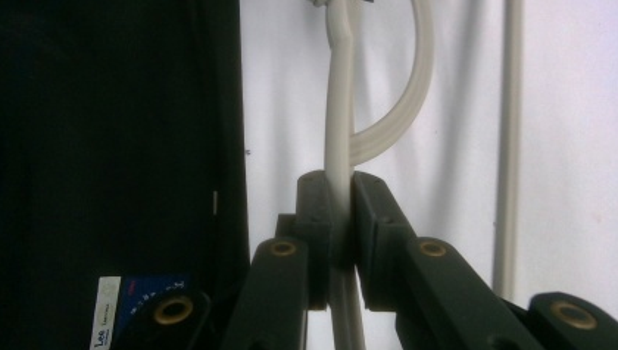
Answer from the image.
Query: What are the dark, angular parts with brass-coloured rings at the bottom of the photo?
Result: The gripper's fingers
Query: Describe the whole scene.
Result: A dark gripper reaches in from the bottom, with its fingers around a long, pale, cable-like strip that has a curved loop beside it. Behind it is a white surface with another pale strip on the right, and a black area fills the left side. A small blue and white label or card with writing on it is at the lower left.
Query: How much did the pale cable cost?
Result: The photo can't show what the cable cost.
Query: distance camera the point at <440, 50>
Report lengths in centimeters. Digits only.
Result: 19.8
Query: Let me know whether the point at <440, 180> is farther from the camera than 8 cm. (yes/no)
Result: Yes.
Query: If I'm looking through this camera, how far away is the thin grey bar at <337, 109>? Report lengths in centimeters. Digits only.
Result: 9.4
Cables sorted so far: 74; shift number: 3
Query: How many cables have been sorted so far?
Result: 74 cables
